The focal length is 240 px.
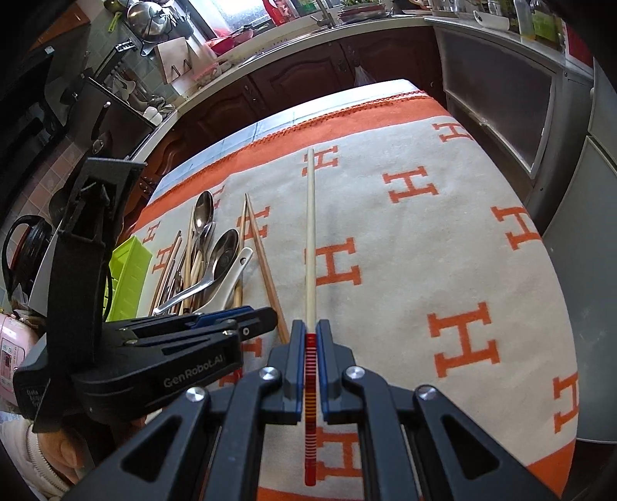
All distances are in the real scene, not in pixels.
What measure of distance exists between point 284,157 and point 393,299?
0.251 metres

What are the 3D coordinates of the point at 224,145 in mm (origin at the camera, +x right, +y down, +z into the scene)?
(-186, -263, 447)

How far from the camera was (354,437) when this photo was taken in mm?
123

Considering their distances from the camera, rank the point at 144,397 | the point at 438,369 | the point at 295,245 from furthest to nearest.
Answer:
1. the point at 295,245
2. the point at 438,369
3. the point at 144,397

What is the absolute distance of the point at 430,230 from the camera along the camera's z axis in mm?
173

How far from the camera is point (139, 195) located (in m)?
0.588

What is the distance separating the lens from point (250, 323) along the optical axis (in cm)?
15.5

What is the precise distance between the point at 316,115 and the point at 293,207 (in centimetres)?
22.5

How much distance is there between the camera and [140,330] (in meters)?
0.122

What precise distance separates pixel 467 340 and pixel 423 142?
21.9 centimetres

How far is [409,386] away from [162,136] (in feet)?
3.254

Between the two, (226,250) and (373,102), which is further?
(373,102)

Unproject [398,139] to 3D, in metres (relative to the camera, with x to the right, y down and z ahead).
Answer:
(0.108, -0.152, 0.240)

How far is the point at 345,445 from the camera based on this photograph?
12.2cm

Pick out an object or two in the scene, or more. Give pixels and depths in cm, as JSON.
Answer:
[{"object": "cream chopstick", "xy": [309, 239], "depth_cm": 15.4}, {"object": "lime green slotted tray", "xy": [129, 274], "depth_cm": 28.6}, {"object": "orange-and-cream H-patterned cloth", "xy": [424, 251], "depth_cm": 16.7}]

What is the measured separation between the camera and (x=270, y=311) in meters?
0.178

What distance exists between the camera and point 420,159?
0.213 metres

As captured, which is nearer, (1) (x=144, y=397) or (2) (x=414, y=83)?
(1) (x=144, y=397)
